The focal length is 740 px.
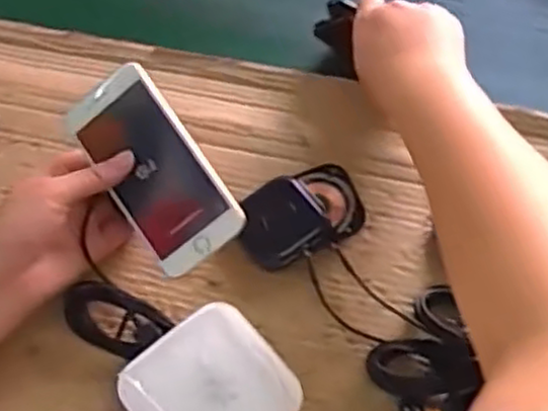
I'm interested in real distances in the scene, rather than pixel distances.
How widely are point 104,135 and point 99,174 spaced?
35 millimetres

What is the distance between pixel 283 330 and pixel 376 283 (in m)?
0.071

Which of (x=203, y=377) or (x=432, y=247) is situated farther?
(x=432, y=247)

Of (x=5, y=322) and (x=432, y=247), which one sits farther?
(x=432, y=247)

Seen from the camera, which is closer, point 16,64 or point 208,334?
point 208,334

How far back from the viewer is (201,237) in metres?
0.480

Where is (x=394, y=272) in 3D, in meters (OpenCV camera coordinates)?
(0.083, 0.047, 0.510)

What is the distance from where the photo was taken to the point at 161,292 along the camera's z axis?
513mm

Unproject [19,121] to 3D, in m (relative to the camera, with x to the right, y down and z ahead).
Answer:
(-0.198, -0.065, 0.589)

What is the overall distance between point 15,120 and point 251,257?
8.96 inches

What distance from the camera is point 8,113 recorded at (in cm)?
59.4

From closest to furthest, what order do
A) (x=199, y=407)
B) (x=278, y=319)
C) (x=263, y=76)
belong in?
(x=199, y=407) → (x=278, y=319) → (x=263, y=76)

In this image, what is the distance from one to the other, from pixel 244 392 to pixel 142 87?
20.9cm

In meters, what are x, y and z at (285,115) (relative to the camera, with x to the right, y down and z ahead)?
(0.009, -0.069, 0.579)

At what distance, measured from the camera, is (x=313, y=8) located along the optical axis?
663mm

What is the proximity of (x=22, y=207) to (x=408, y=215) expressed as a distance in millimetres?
260

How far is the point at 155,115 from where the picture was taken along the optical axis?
1.628ft

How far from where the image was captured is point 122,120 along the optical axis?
0.501 m

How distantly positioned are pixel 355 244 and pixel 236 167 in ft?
0.353

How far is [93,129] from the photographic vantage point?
1.648 ft

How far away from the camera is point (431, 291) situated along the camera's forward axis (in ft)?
1.636

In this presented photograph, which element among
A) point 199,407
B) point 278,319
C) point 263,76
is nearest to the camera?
point 199,407

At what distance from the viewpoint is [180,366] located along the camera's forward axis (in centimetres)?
45.1
